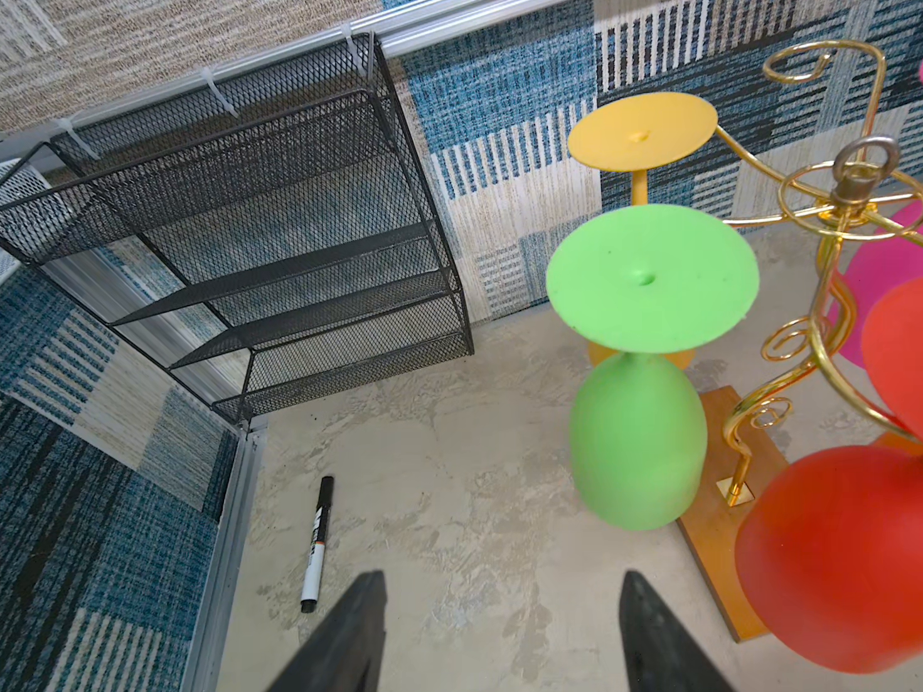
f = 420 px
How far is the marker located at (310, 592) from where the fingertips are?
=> 44.9 cm
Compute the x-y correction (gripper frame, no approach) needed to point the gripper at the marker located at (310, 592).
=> left 19.6 cm, down 32.7 cm
